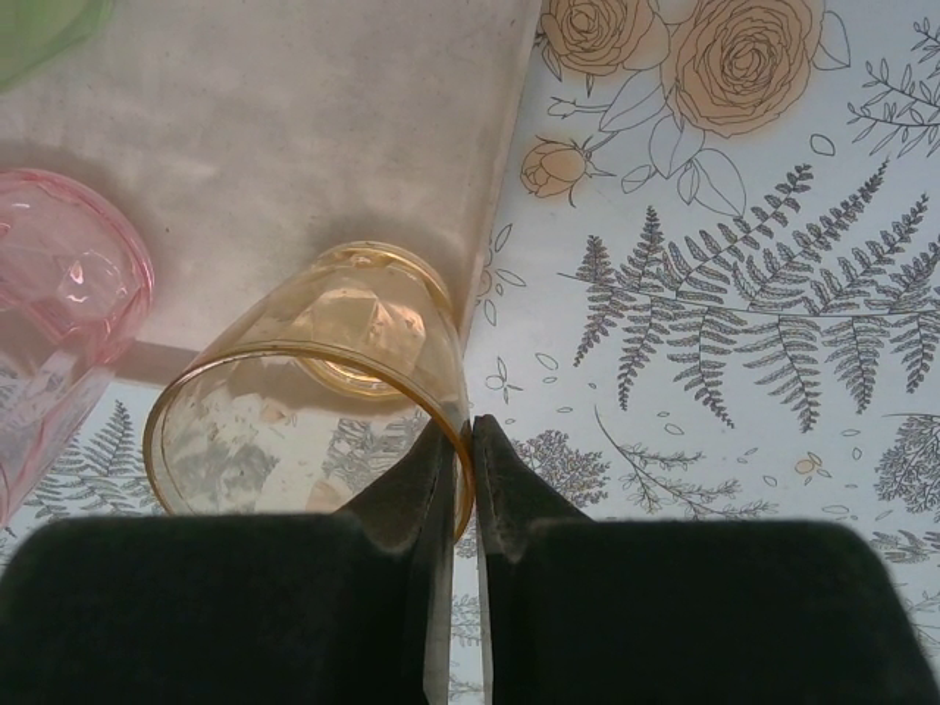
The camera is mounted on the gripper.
Swiping the green tumbler at x=37, y=28 away from the gripper: left or right, from the camera's view? Answer: Left
Suppose the green tumbler at x=37, y=28 was the goal and the gripper had been traveling to the right as the camera sees it. Has it overshot or stopped short? Answer: Overshot
Which direction in the camera image, left or right, would you advise sending the gripper so it ends up nearer the pink tumbler at x=77, y=275? Answer: Left
